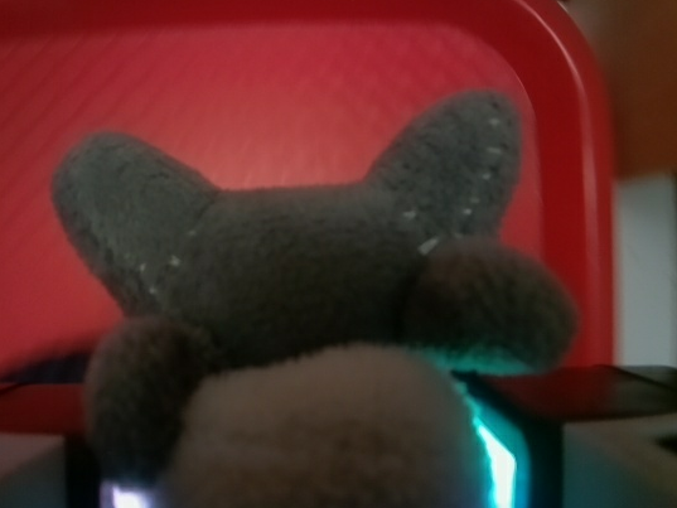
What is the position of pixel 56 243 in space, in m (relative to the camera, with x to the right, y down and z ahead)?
(-0.100, -0.004, 0.137)

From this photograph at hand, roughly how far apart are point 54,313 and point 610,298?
199mm

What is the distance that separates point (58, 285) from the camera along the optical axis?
136 mm

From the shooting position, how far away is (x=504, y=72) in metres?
0.166

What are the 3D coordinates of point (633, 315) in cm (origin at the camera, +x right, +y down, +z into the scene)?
(11.9, 2.5, 17.1)

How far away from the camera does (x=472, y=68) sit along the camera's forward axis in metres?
0.164

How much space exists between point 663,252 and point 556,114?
2.96 inches

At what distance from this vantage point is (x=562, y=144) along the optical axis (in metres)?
0.158

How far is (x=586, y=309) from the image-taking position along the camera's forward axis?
0.154m

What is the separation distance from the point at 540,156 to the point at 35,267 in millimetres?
193

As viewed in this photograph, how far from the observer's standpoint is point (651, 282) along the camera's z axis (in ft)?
0.564

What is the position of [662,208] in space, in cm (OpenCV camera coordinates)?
(13.4, -1.9, 17.3)

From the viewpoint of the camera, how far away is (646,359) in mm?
173

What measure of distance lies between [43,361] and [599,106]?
21.9 centimetres

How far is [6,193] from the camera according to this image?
0.134 metres

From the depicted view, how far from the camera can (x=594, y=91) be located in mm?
153

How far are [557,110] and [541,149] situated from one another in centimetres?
1.5

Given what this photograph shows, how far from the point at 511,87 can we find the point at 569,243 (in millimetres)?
64
